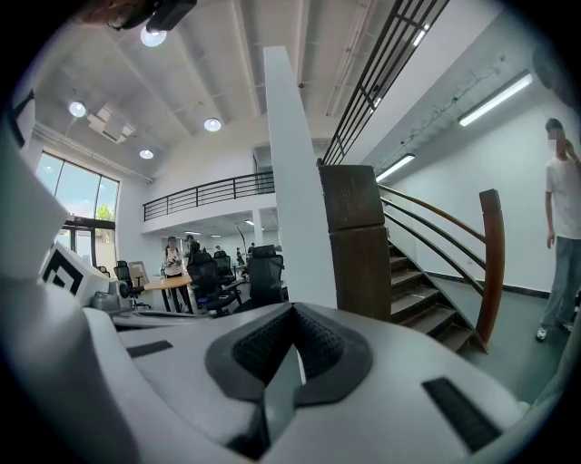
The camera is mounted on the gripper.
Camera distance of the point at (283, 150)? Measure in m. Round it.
0.27 meters
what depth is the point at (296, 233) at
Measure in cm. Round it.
26 centimeters
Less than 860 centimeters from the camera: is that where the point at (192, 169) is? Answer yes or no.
yes
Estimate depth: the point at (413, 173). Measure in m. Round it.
2.20 meters
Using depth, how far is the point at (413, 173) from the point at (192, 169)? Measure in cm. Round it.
686 centimeters
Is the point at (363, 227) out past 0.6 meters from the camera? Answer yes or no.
no
